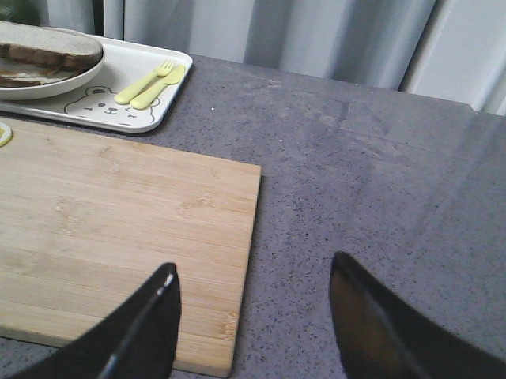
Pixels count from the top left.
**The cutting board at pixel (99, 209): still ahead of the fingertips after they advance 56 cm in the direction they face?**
no

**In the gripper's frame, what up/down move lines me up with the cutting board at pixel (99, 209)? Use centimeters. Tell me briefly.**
Go 8.2 cm down.

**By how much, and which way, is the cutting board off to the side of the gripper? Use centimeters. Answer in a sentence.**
Laterally, the cutting board lies away from the gripper tips by 14.5 cm to the left.

